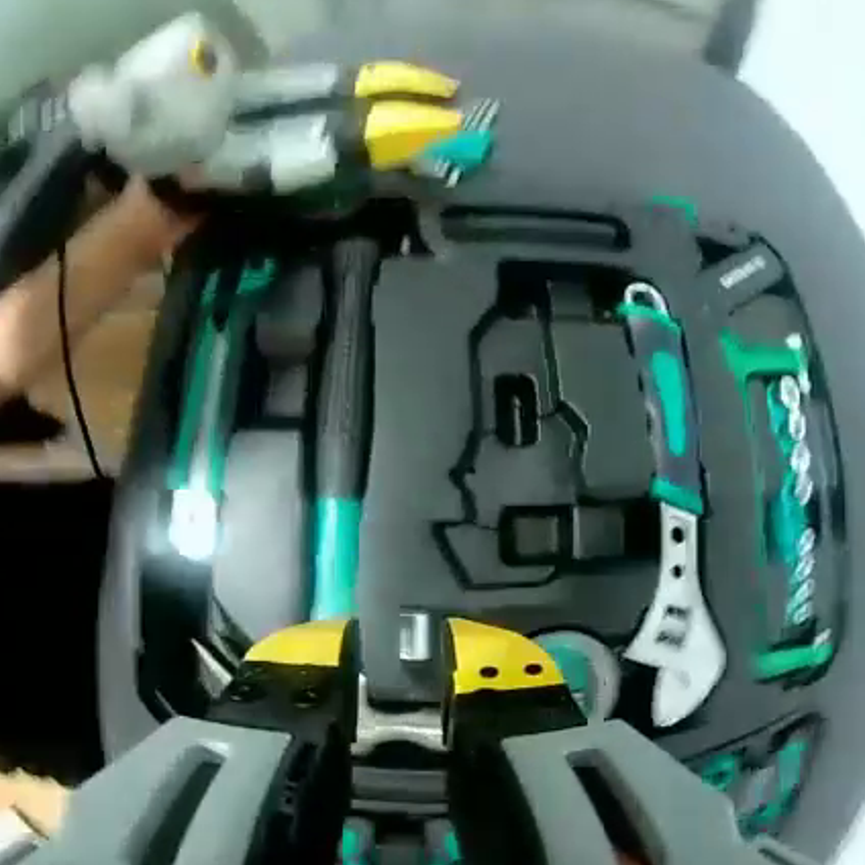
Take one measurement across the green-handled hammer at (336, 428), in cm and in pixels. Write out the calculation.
True span ≈ 2.2 cm
Edge pixels: (317, 428), (370, 430)
Apparent span = sqrt((370 - 317)^2 + (430 - 428)^2) = 53 px
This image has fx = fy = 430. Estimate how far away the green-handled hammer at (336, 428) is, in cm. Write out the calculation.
Distance from the camera = focal length * true span / apparent span = 430 * 2.2 / 53 = 17.8 cm
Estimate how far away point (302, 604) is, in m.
0.15
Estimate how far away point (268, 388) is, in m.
0.18
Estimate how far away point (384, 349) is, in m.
0.18
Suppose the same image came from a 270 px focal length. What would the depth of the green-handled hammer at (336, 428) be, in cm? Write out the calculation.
Distance from the camera = focal length * true span / apparent span = 270 * 2.2 / 53 = 11.2 cm
